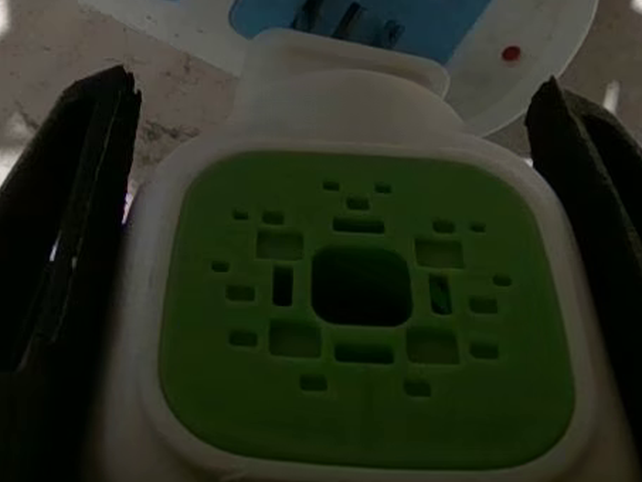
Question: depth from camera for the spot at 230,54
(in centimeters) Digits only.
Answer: 16.8

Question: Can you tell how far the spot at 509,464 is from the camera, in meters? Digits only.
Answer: 0.077

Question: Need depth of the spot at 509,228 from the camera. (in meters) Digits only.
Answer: 0.090

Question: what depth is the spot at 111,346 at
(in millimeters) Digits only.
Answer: 86

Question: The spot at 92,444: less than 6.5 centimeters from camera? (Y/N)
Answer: N

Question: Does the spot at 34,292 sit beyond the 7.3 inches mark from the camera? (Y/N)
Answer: N

